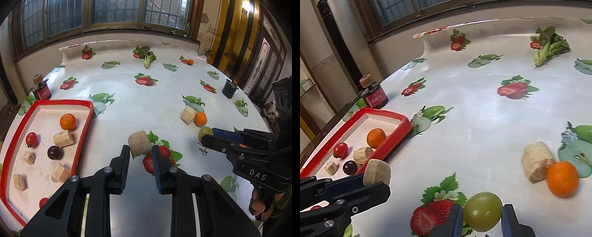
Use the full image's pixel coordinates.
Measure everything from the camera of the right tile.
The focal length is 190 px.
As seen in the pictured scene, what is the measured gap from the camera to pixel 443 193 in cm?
21.1

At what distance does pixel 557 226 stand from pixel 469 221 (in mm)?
93

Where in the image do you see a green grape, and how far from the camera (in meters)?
[482,211], 0.107 meters

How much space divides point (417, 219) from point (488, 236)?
8.5 centimetres

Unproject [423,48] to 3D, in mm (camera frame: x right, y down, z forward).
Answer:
(-239, -678, 1784)

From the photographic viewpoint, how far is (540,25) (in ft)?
1.521

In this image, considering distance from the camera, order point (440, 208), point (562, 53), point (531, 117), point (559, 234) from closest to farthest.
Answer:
1. point (559, 234)
2. point (440, 208)
3. point (531, 117)
4. point (562, 53)

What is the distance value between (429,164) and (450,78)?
0.257 metres

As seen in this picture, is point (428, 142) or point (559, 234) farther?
point (428, 142)

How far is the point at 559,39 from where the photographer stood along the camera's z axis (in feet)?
1.340

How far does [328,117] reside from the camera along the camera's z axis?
78.35 inches

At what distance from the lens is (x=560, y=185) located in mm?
141

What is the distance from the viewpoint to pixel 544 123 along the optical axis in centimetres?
24.1

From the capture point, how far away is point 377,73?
2.057m

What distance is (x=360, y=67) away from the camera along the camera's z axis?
73.67 inches

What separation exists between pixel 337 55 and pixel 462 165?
2.070m

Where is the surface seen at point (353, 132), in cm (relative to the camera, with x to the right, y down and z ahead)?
(-22.9, 2.3, 43.6)

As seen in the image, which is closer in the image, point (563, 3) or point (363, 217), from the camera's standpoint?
point (363, 217)
